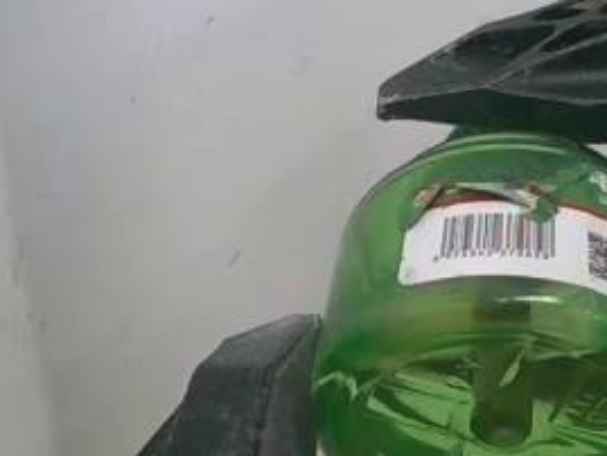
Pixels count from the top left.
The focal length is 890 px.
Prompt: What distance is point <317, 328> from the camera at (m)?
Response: 0.096m.

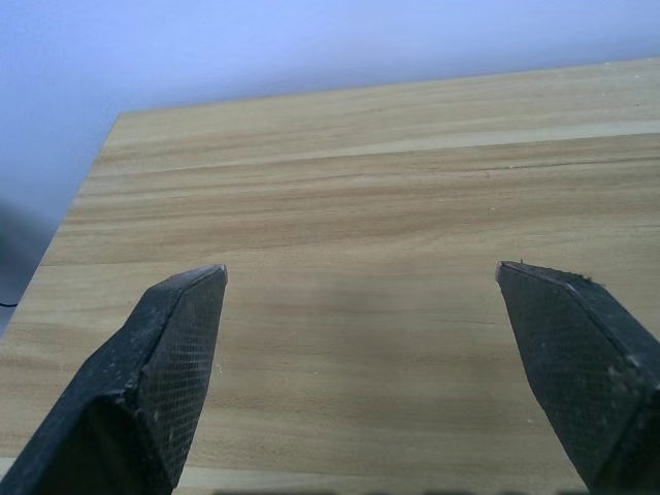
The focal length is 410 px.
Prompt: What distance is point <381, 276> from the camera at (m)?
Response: 0.165m.

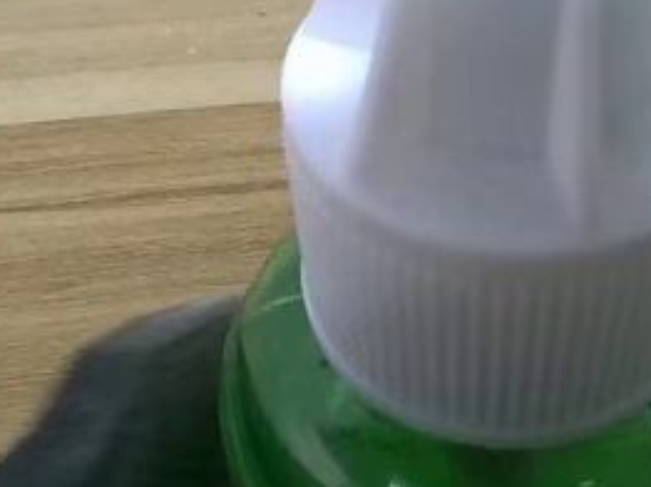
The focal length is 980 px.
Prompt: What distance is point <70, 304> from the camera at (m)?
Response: 0.118m.

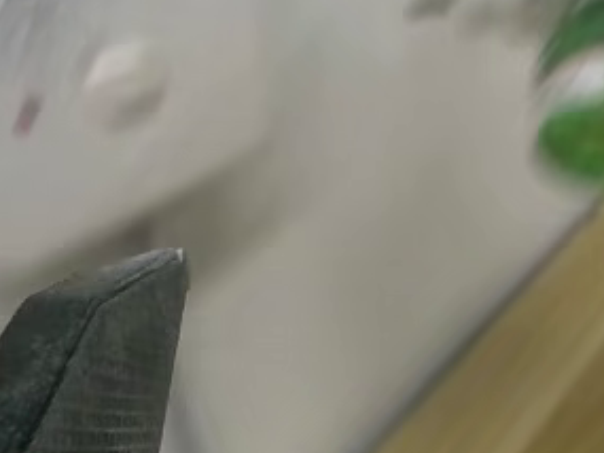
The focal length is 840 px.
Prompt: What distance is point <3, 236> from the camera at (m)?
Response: 0.183m.

